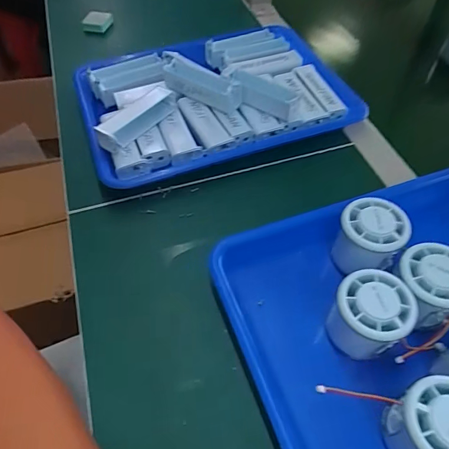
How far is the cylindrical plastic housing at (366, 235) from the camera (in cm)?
36.0
